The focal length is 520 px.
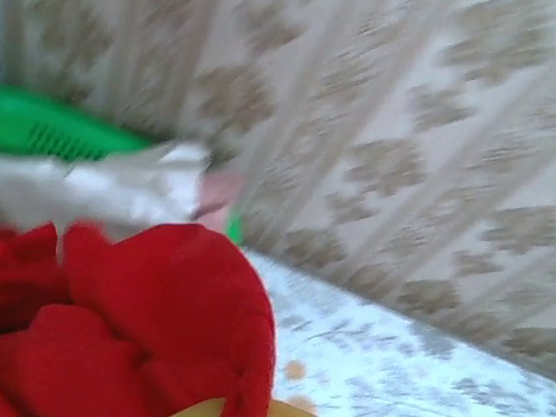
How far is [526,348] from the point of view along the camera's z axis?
0.620m

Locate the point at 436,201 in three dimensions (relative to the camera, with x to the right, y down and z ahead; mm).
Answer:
(141, -5, 476)

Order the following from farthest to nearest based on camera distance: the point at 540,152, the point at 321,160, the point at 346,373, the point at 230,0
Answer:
1. the point at 346,373
2. the point at 321,160
3. the point at 540,152
4. the point at 230,0

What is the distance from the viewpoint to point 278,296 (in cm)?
53.0

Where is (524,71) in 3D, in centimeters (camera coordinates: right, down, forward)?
(16.7, -9.3, 37.2)

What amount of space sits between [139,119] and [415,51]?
0.789 feet

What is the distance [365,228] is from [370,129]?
12.1 cm

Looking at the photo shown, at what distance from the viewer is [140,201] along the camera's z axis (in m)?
0.405

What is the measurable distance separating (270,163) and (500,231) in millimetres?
218

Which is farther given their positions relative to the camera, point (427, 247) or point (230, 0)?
point (427, 247)

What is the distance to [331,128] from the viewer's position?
43.6 centimetres

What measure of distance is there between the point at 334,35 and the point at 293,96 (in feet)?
0.202

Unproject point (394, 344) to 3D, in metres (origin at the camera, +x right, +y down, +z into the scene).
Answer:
(0.122, 0.144, 0.554)

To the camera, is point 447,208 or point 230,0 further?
point 447,208

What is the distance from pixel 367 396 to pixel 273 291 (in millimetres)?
138

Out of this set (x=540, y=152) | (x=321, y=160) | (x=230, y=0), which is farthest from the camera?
(x=321, y=160)

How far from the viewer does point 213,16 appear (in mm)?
379

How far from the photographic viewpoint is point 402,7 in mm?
353

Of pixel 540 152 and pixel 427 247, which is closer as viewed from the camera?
pixel 540 152

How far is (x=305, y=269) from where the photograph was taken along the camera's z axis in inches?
23.09

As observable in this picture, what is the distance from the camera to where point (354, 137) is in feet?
1.443

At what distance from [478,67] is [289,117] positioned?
0.473 feet

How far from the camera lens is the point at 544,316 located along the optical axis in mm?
569
